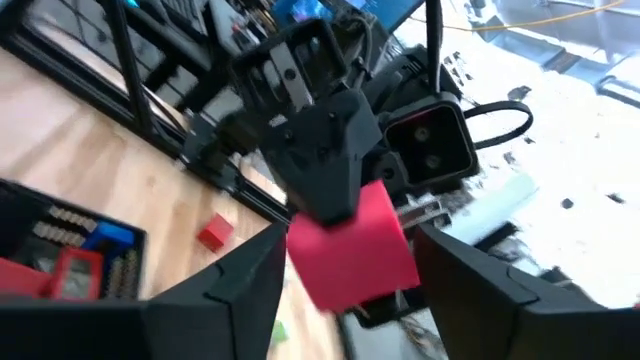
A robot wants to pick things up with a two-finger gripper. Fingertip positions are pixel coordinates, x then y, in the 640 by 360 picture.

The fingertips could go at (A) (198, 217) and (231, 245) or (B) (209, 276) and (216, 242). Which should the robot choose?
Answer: A

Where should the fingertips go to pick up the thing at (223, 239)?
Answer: [[196, 221], [226, 252]]

